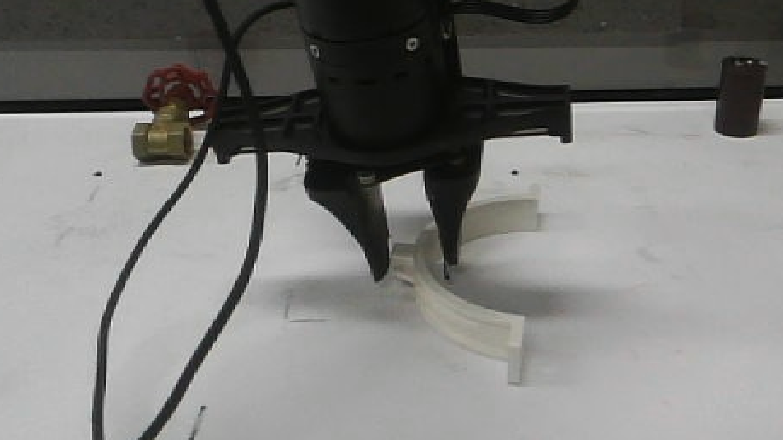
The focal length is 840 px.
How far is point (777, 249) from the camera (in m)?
0.460
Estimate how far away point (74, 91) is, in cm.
66.3
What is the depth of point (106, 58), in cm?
65.4
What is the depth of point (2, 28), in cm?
62.5
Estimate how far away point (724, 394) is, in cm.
35.4
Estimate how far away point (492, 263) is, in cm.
45.0
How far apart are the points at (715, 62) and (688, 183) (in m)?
0.164
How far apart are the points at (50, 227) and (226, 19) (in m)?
0.205
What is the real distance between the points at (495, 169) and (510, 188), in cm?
3.2
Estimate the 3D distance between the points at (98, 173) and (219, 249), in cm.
14.9
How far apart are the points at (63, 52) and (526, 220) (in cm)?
40.7
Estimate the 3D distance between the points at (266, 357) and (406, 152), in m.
0.115
